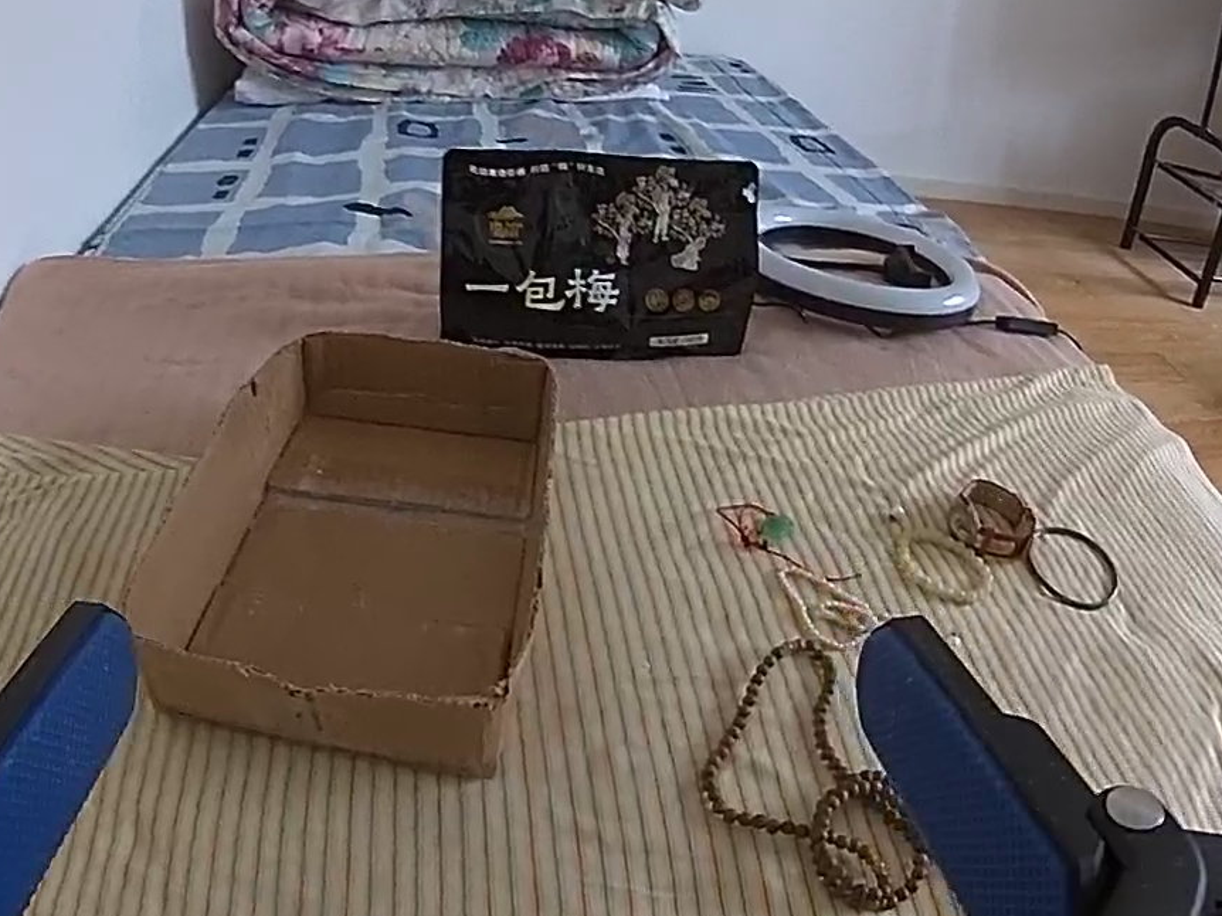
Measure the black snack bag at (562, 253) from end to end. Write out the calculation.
Actual size ≈ 23.3 cm
Endpoints: (441, 249), (755, 260)
Apparent size = √((755 − 441)² + (260 − 249)²) = 314 px
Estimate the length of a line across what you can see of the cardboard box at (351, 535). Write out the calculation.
Actual size ≈ 18.7 cm
Endpoints: (178, 501), (538, 573)
Apparent size = √((538 − 178)² + (573 − 501)²) = 367 px
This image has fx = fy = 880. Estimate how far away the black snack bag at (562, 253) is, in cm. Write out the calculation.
Distance = focal length × actual size / apparent size = 880 × 23.3 / 314 = 65.3 cm
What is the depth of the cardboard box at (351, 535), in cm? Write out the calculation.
Distance = focal length × actual size / apparent size = 880 × 18.7 / 367 = 44.8 cm
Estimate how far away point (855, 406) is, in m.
0.60
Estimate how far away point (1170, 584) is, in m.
0.43
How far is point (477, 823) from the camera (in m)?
0.33
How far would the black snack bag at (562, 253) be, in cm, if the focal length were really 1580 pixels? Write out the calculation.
Distance = focal length × actual size / apparent size = 1580 × 23.3 / 314 = 117.2 cm
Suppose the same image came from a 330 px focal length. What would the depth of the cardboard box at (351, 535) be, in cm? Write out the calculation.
Distance = focal length × actual size / apparent size = 330 × 18.7 / 367 = 16.8 cm
